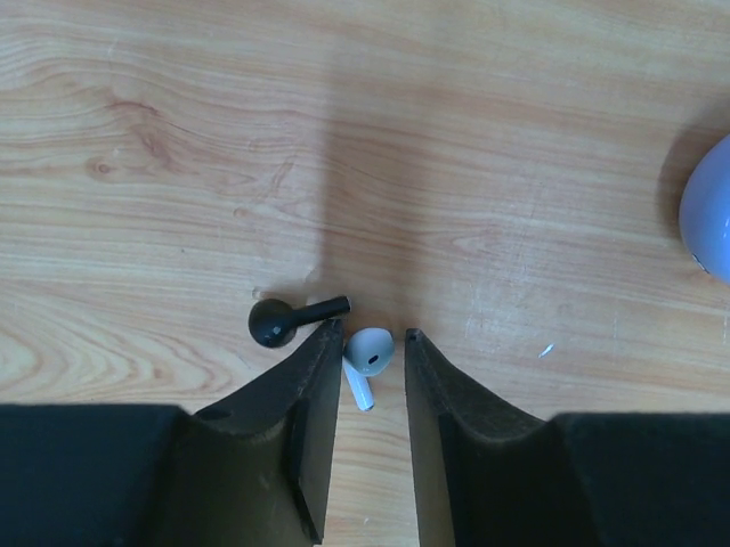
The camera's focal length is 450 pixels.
[request] i need the depth for the spot at pixel (x=308, y=212)
(in centimetres) Round it.
[reply] It's 14 cm away.
[request] How far is the spot at pixel (x=631, y=377) away from the spot at pixel (x=243, y=470) (centimetres)? Round it.
[reply] Roughly 15 cm in a straight line.
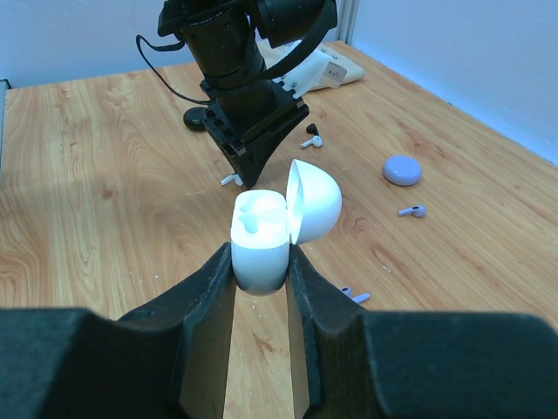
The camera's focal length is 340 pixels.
[request] i need the depth for the spot at pixel (x=242, y=398)
(in centimetres) Round it.
[reply] It's 26 cm away.
[request] How far is the spot at pixel (x=229, y=33) away from the spot at pixel (x=242, y=398) (centimetres)? Round it.
[reply] Roughly 28 cm in a straight line.
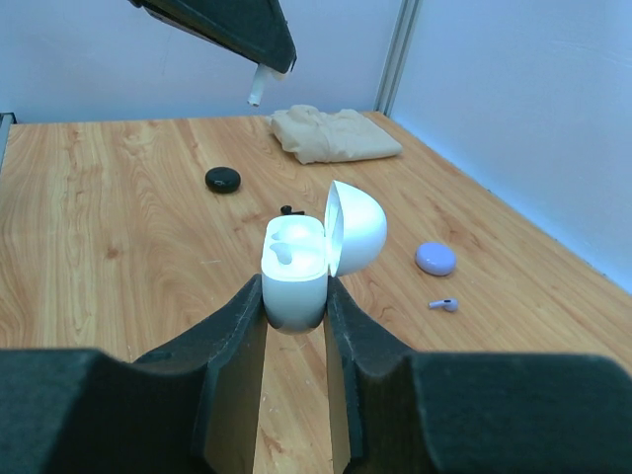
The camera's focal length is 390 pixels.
[request] i need the depth for the spot at pixel (x=310, y=242)
(in centimetres) Round it.
[reply] It's 13 cm away.
[request] How far is the spot at pixel (x=310, y=242) away from the spot at pixel (x=46, y=101) (centimetres)? Round it.
[reply] Roughly 69 cm in a straight line.
